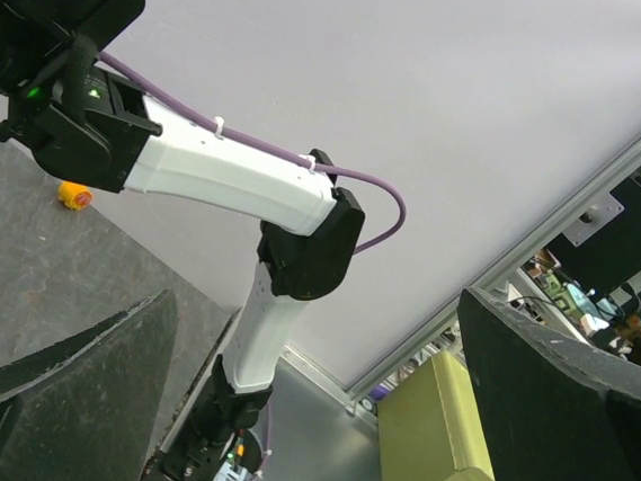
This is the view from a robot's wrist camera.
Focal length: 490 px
How far is pixel <399, 15> from where the picture was taken in cm? Answer: Looks like 76.3 cm.
Which one is deeper in the image, pixel <604, 376> or pixel <317, 197>? Answer: That's pixel <317, 197>.
Depth estimate for pixel <451, 232>, please. Use cm. Answer: 88.8 cm, roughly.
So how far away from us is pixel <92, 397> in this picture in cm? Answer: It's 9.3 cm away.
How far back from the lens is pixel <477, 82> in cm? Answer: Looks like 78.7 cm.
